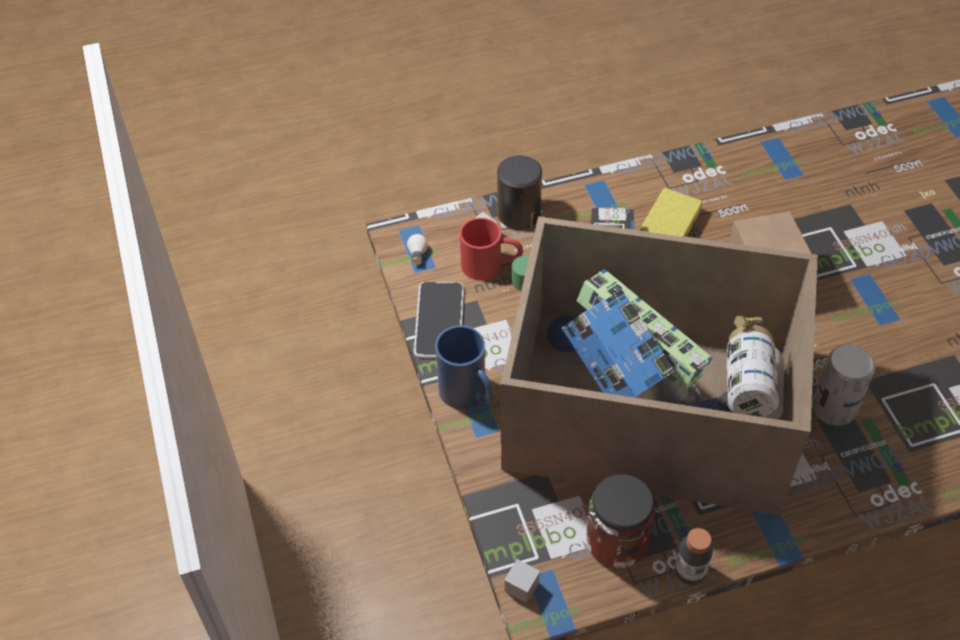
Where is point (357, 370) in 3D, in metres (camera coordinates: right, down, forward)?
(-0.274, 0.113, 2.739)

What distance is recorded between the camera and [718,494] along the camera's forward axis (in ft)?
5.627

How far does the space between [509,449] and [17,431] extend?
139.6 centimetres

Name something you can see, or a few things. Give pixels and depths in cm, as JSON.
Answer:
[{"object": "can", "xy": [519, 192], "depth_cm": 198.4}, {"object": "block", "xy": [521, 581], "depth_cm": 163.3}]

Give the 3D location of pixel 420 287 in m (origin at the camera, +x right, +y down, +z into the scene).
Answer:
(-0.096, -0.053, 1.978)

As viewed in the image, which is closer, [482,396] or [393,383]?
[482,396]

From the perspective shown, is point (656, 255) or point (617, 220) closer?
point (656, 255)

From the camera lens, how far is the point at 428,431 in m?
2.638

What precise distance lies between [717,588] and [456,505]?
0.937 metres

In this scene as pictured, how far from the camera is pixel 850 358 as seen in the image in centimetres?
174.0

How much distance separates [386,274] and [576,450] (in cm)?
49.4

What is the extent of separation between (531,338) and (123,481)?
1145mm

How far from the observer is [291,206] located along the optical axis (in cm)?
304.7

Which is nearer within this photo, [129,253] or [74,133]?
[129,253]

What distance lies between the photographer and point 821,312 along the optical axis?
1945 mm

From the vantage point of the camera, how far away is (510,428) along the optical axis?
1.686m

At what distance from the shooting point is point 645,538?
163.6 centimetres

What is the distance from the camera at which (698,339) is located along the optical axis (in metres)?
1.913
